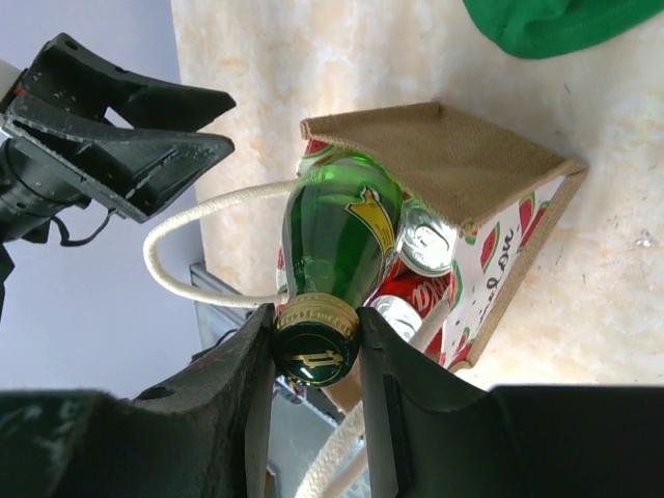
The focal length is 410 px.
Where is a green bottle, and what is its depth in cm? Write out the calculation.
Location: (342, 220)
Opposite edges: (284, 263), (386, 274)
Span in the image = √((386 − 284)² + (274 − 263)²) = 103 px
Actual span ≈ 4.4 cm
Depth = focal length × actual span ÷ span in the image = 410 × 4.4 ÷ 103 = 17.5 cm
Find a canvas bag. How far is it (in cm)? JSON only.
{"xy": [492, 184], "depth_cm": 25.1}
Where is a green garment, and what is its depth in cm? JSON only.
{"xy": [529, 28], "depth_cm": 27.8}
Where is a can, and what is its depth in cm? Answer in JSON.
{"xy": [430, 239], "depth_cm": 26.2}
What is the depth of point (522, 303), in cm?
35.6
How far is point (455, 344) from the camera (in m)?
0.258
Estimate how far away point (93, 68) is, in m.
0.278
